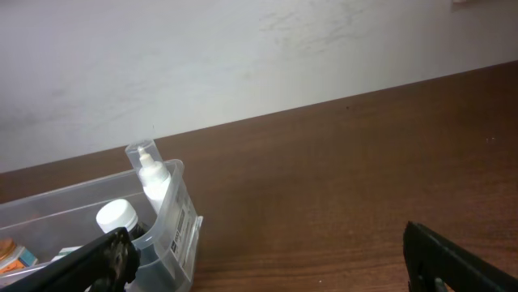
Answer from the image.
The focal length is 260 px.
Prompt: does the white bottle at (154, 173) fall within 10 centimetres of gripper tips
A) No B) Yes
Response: A

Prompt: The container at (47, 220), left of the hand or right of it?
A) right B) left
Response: B

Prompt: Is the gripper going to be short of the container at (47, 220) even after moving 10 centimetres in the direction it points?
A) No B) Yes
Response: B

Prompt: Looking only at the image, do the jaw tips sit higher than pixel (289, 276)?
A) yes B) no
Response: A

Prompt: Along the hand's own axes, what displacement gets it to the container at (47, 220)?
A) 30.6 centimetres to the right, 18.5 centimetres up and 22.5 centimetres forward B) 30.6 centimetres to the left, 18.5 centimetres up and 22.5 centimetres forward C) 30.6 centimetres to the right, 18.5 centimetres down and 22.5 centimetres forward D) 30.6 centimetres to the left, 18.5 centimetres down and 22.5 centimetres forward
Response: D

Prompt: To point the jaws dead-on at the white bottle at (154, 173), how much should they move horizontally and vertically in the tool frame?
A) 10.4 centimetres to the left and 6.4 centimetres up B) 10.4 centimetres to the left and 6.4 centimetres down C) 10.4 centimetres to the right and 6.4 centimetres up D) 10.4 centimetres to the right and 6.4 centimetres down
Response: B

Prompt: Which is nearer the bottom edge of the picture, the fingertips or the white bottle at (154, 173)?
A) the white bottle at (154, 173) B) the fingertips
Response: B

